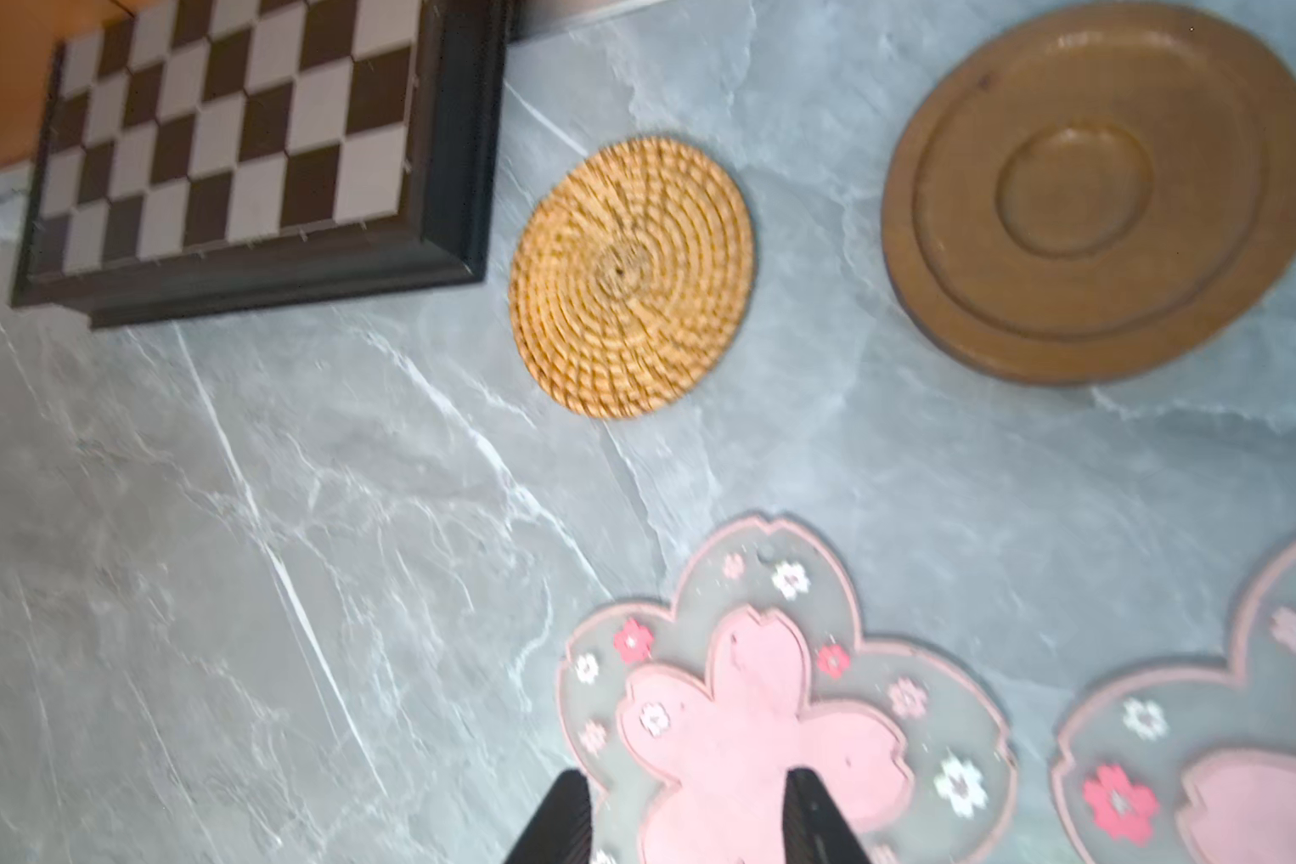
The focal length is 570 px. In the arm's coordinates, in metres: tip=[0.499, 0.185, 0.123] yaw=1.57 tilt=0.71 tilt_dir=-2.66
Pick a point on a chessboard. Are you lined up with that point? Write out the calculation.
Chessboard: pixel (266, 145)
Where the gripper would land if lowered straight down: (796, 677)
Offset right in the picture ≈ -0.232 m
Offset up in the picture ≈ 0.217 m
Picture right, in the arm's axes = (cos(yaw), sin(yaw)) = (cos(1.57), sin(1.57)) = (0.001, 1.000)
Picture up, in the arm's axes = (-sin(yaw), cos(yaw)) = (-1.000, 0.001)
Move = offset right × picture right + offset up × picture up = -0.232 × (0.001, 1.000) + 0.217 × (-1.000, 0.001) = (-0.217, -0.232) m
Target = tip + move = (0.499, 0.185) + (-0.217, -0.232) = (0.282, -0.047) m
Distance to move = √((-0.217)² + (-0.232)²) = 0.318 m
Lined up (within 0.02 m)? 0.318 ≥ 0.02, so no
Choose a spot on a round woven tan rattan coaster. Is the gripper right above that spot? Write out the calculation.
Round woven tan rattan coaster: pixel (633, 262)
Where the gripper would land if lowered straight down: (796, 677)
Offset right in the picture ≈ -0.058 m
Offset up in the picture ≈ 0.146 m
Picture right, in the arm's axes = (cos(yaw), sin(yaw)) = (cos(1.57), sin(1.57)) = (0.001, 1.000)
Picture up, in the arm's axes = (-sin(yaw), cos(yaw)) = (-1.000, 0.001)
Move = offset right × picture right + offset up × picture up = -0.058 × (0.001, 1.000) + 0.146 × (-1.000, 0.001) = (-0.146, -0.058) m
Target = tip + move = (0.499, 0.185) + (-0.146, -0.058) = (0.353, 0.127) m
Distance to move = √((-0.146)² + (-0.058)²) = 0.157 m
Lined up (within 0.02 m)? 0.157 ≥ 0.02, so no
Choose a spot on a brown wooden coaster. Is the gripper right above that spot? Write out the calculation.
Brown wooden coaster: pixel (1104, 177)
Where the gripper would land if lowered straight down: (796, 677)
Offset right in the picture ≈ 0.098 m
Offset up in the picture ≈ 0.141 m
Picture right, in the arm's axes = (cos(yaw), sin(yaw)) = (cos(1.57), sin(1.57)) = (0.001, 1.000)
Picture up, in the arm's axes = (-sin(yaw), cos(yaw)) = (-1.000, 0.001)
Move = offset right × picture right + offset up × picture up = 0.098 × (0.001, 1.000) + 0.141 × (-1.000, 0.001) = (-0.141, 0.098) m
Target = tip + move = (0.499, 0.185) + (-0.141, 0.098) = (0.358, 0.283) m
Distance to move = √((-0.141)² + 0.098²) = 0.172 m
Lined up (within 0.02 m)? 0.172 ≥ 0.02, so no
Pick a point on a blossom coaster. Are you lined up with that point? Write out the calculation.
Blossom coaster: pixel (1291, 793)
Where the gripper would land if lowered straight down: (796, 677)
Offset right in the picture ≈ 0.125 m
Offset up in the picture ≈ -0.020 m
Picture right, in the arm's axes = (cos(yaw), sin(yaw)) = (cos(1.57), sin(1.57)) = (0.001, 1.000)
Picture up, in the arm's axes = (-sin(yaw), cos(yaw)) = (-1.000, 0.001)
Move = offset right × picture right + offset up × picture up = 0.125 × (0.001, 1.000) + (-0.020) × (-1.000, 0.001) = (0.020, 0.125) m
Target = tip + move = (0.499, 0.185) + (0.020, 0.125) = (0.519, 0.310) m
Distance to move = √(0.020² + 0.125²) = 0.127 m
Lined up (within 0.02 m)? 0.127 ≥ 0.02, so no
